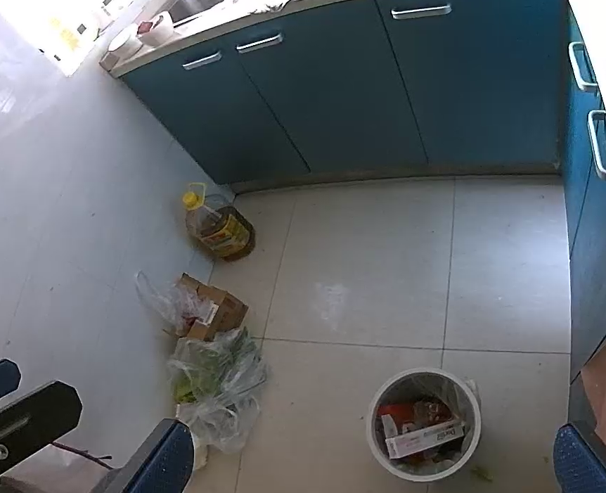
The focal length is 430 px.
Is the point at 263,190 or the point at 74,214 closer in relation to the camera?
the point at 74,214

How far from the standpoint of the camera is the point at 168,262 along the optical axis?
145.2 cm

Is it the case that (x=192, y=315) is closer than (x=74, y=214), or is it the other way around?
(x=74, y=214)

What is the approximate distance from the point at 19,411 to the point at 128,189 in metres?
1.290

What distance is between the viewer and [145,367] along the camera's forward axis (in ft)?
4.273

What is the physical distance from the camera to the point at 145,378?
129.8 cm

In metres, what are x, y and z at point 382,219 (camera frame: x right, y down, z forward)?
(0.261, -0.090, 1.435)

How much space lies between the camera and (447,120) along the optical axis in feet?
3.767

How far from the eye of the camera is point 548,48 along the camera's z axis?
82.1cm

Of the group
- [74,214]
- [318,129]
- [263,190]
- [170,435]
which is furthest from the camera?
[263,190]

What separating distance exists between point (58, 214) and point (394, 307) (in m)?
1.010

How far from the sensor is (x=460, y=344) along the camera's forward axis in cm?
112.8

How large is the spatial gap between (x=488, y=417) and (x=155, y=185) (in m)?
1.247

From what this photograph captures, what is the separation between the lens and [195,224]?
58.30 inches

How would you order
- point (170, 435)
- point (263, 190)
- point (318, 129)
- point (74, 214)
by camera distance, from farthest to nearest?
point (263, 190)
point (318, 129)
point (74, 214)
point (170, 435)

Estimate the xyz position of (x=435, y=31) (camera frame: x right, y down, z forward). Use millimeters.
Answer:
(283, -505, 888)

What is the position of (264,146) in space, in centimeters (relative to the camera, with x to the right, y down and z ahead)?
(-13.5, -33.8, 145.4)

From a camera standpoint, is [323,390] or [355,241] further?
[355,241]

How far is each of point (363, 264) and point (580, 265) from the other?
2.274ft

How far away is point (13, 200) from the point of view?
930 mm

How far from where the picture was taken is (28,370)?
36.69 inches

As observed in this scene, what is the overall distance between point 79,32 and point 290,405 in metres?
1.331

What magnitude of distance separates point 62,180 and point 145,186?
327mm
